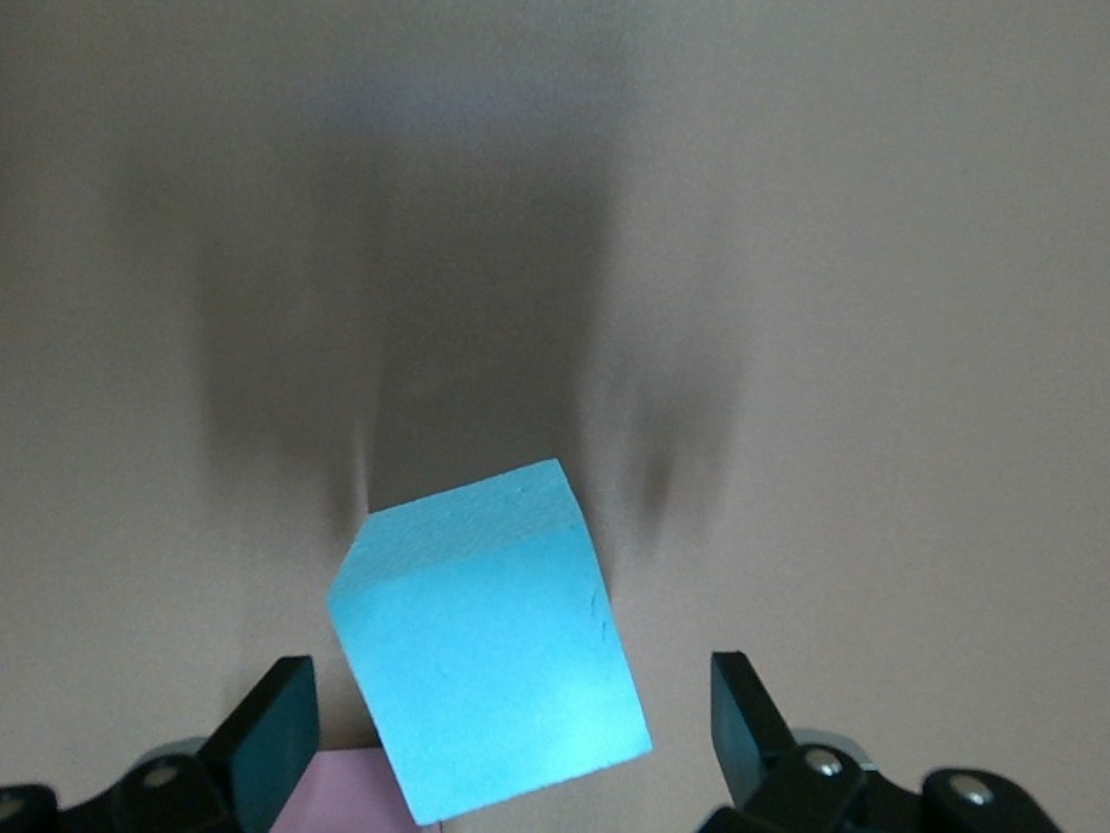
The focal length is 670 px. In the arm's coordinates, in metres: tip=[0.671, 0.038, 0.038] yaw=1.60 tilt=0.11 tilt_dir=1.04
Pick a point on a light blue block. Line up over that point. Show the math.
Light blue block: pixel (489, 655)
Where the gripper would land: (514, 663)
Error right in the image ~ -0.006 m
Error up in the image ~ 0.010 m
Image right, in the arm's axes = (cos(yaw), sin(yaw)) = (cos(1.60), sin(1.60)) = (-0.029, 1.000)
Image up, in the arm's axes = (-sin(yaw), cos(yaw)) = (-1.000, -0.029)
Move = error right * image right + error up * image up = -0.006 * (-0.029, 1.000) + 0.010 * (-1.000, -0.029) = (-0.010, -0.006) m
Goal = tip + move = (0.671, 0.038) + (-0.010, -0.006) = (0.661, 0.032) m
Distance to move = sqrt((-0.010)**2 + (-0.006)**2) = 0.012 m
Already lined up (within 0.02 m)? 0.012 < 0.02, so yes
